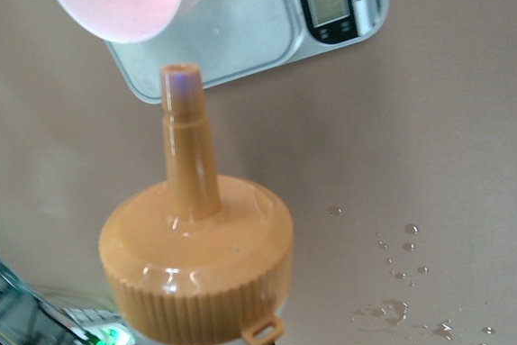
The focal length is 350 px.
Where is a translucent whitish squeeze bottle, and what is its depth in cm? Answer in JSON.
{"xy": [197, 248], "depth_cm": 8.0}
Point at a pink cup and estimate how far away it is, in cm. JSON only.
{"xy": [122, 14], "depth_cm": 16.8}
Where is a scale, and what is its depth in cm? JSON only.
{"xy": [243, 31], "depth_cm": 23.5}
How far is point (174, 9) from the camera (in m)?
0.156
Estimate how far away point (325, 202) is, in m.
0.347
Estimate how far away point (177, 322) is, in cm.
7.8
